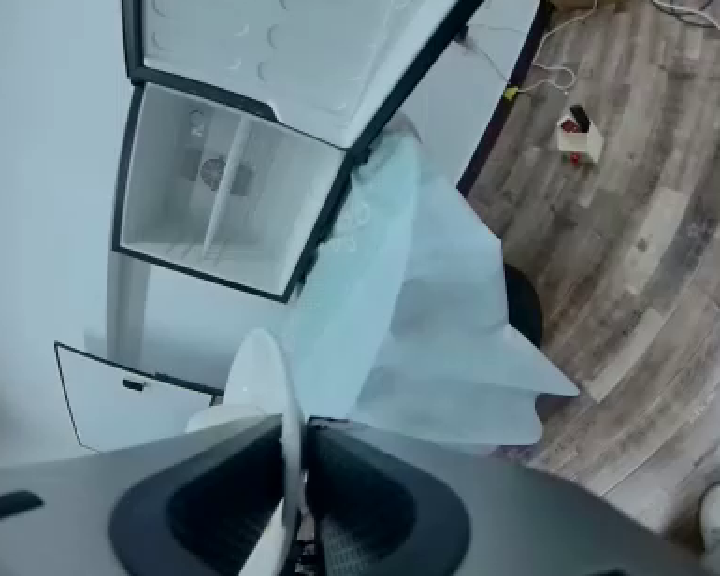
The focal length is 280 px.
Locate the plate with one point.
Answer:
[288, 427]

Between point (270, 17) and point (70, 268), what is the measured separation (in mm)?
1410

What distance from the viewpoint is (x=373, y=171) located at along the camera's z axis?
48.8 cm

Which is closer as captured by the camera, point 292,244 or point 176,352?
point 292,244

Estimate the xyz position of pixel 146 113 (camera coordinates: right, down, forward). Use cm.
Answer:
(-39.0, -33.9, 38.2)

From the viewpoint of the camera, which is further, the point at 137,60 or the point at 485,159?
the point at 485,159

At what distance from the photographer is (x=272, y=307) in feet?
4.372

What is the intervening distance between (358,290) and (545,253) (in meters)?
0.756

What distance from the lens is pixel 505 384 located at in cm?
46.1

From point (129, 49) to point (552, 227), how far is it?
3.790ft

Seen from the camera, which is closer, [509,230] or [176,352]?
[509,230]

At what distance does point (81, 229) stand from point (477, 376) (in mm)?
1461

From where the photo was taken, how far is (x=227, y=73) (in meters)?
0.329

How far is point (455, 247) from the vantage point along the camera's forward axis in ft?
1.227

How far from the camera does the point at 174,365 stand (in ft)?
4.604

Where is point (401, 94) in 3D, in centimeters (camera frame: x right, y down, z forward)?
(6.6, -26.0, 34.3)

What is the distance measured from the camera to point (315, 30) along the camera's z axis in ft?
0.937

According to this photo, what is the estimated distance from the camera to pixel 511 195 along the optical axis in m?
1.010
